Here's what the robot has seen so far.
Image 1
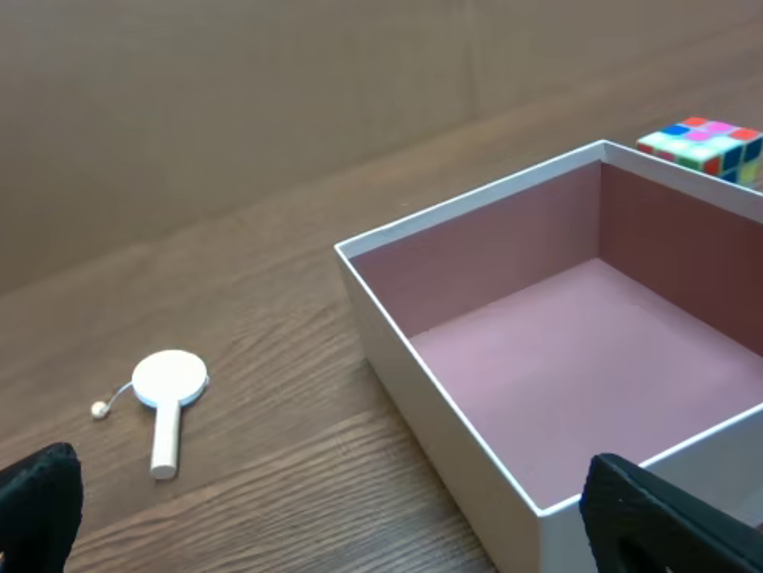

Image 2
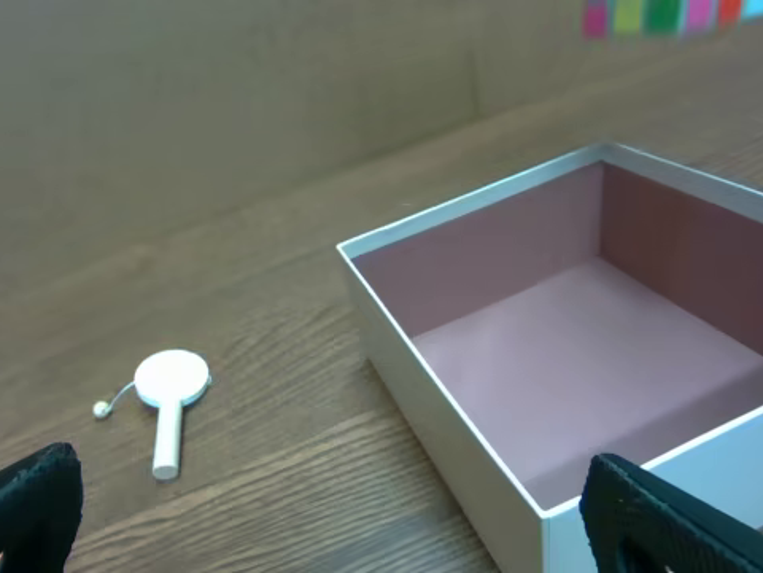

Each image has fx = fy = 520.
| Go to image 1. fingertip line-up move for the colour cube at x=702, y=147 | 26 cm to the right, 0 cm up |
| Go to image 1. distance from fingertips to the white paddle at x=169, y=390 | 28 cm |
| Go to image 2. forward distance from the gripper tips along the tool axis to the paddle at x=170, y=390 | 21 cm |
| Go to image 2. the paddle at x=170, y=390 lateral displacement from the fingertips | 11 cm to the left |
